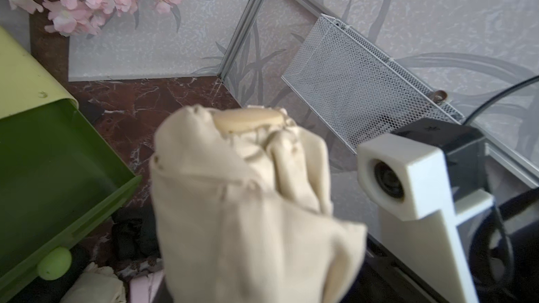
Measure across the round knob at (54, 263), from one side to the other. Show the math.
Real size: about 2.2 cm
Edge pixels: (46, 255), (64, 274)
Size in pixels = sqrt((64 - 46)^2 + (274 - 255)^2) = 26 px
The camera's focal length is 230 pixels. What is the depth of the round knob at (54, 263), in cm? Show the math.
Depth = focal length * real size / size in pixels = 230 * 2.2 / 26 = 19.5 cm
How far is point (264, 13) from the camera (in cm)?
78.8
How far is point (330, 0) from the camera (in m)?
0.640
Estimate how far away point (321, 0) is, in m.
0.655
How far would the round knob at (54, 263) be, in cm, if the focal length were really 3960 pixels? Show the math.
Depth = focal length * real size / size in pixels = 3960 * 2.2 / 26 = 335.1 cm
